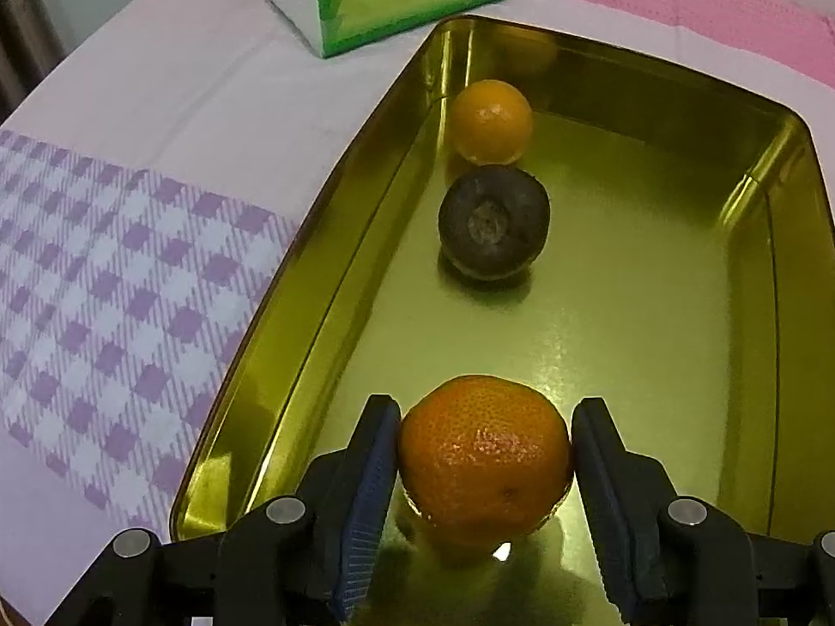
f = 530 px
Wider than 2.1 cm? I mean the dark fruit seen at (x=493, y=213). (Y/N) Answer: Y
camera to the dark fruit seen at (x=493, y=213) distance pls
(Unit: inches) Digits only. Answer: 7.3
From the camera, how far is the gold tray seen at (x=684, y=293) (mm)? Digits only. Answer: 205
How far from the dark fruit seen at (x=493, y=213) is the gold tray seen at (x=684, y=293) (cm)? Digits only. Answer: 8.6
